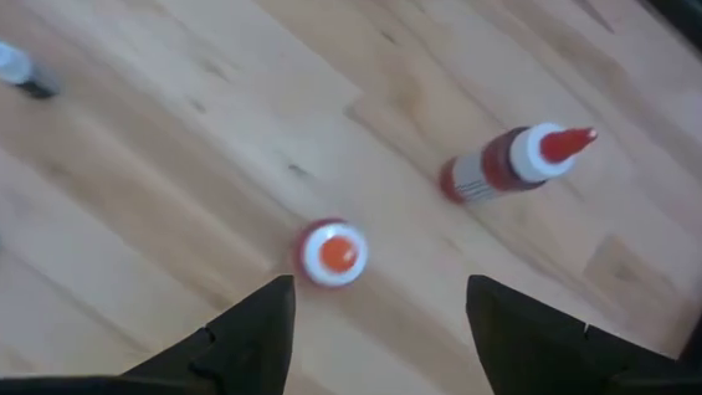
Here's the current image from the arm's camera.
(1) Suppose you tipped the photo onto its side so its top edge faced right. Which of the white cap seen at <9, 62> or the red-capped bottle seen at <528, 155> would sit nearer the left edge?
Solution: the red-capped bottle
(2) To close the horizontal gap between the white cap seen at <9, 62> and the gripper by moving only the gripper, should it be shifted right or left?
Solution: left
(3) If you swept your eyes down from the top edge of the picture, which of the red-capped bottle seen at <528, 155> or the white cap seen at <9, 62> would you come to first?
Solution: the white cap
